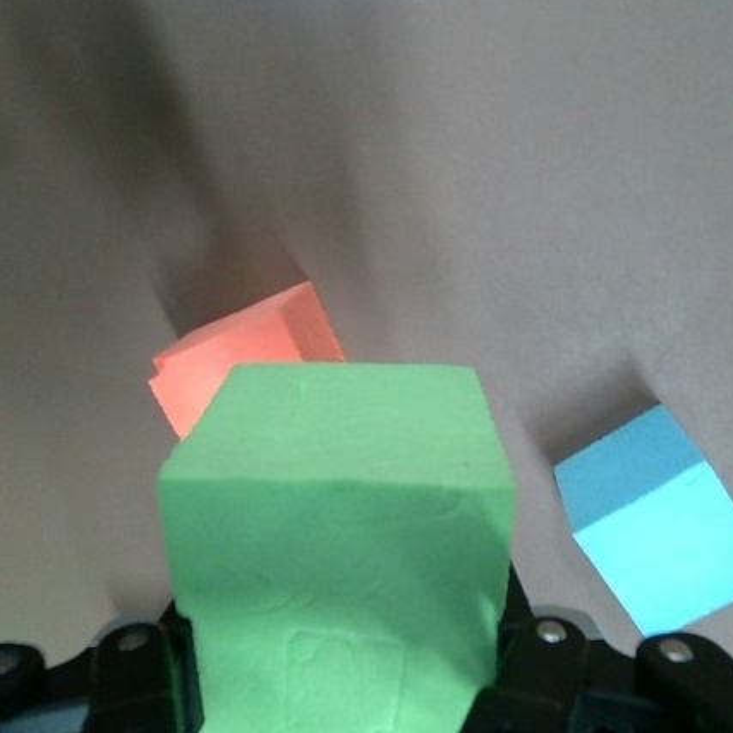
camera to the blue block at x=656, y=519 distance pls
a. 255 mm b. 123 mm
a

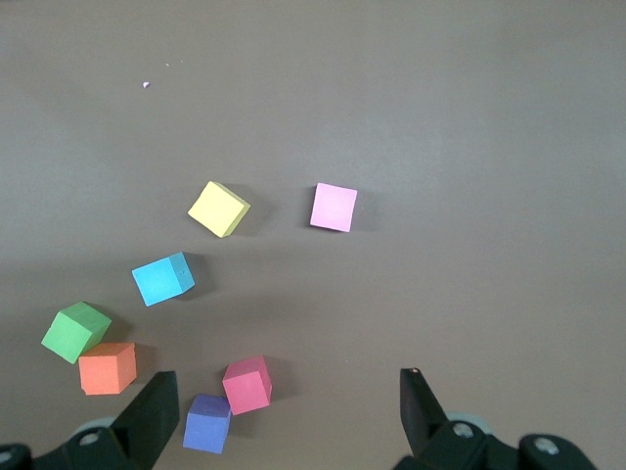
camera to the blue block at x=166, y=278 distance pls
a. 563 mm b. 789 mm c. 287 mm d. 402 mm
a

